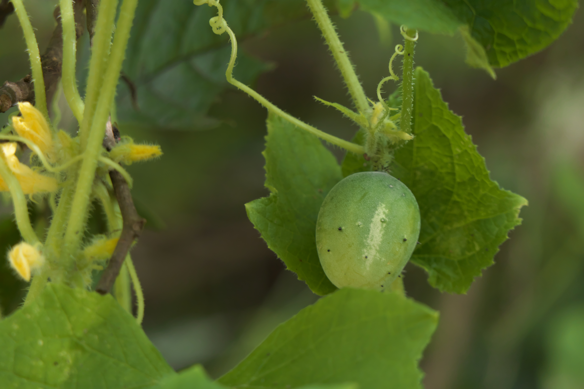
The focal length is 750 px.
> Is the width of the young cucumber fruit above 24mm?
Yes
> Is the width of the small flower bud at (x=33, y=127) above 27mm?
No
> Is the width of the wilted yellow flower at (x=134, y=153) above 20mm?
No
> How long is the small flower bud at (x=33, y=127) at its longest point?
~21mm
